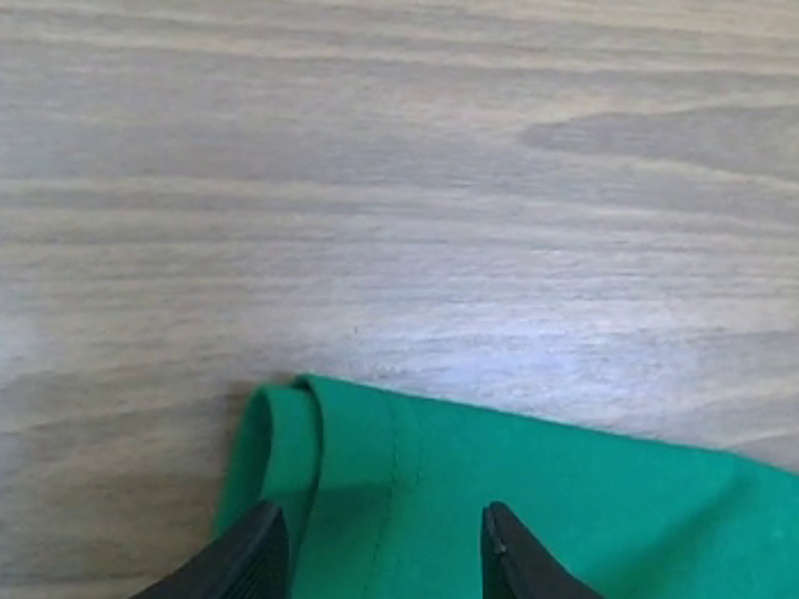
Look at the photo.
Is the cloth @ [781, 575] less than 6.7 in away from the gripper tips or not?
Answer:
yes
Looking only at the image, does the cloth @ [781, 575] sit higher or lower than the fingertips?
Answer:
lower
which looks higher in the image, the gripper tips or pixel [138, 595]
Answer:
the gripper tips
